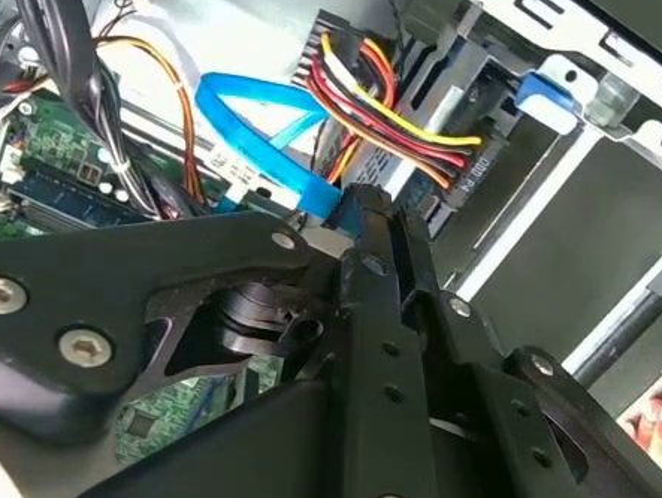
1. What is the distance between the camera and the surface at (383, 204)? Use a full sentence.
The camera sees the surface at (383, 204) at a depth of 14.9 cm.
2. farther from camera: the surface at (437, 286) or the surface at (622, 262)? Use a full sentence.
Measured from the camera, the farther of the surface at (437, 286) and the surface at (622, 262) is the surface at (622, 262).
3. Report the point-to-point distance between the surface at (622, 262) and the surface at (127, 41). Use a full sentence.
Between the surface at (622, 262) and the surface at (127, 41), the distance is 23.1 cm.
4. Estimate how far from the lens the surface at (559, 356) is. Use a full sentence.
The surface at (559, 356) lies at roughly 19.5 cm from the camera.
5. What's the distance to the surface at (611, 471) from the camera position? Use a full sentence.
Relative to the camera, the surface at (611, 471) sits at a depth of 9.7 cm.
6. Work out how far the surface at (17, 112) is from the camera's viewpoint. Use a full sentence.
Relative to the camera, the surface at (17, 112) sits at a depth of 29.6 cm.
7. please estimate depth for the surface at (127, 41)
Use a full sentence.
From where the picture was taken, the surface at (127, 41) is about 27.7 cm away.
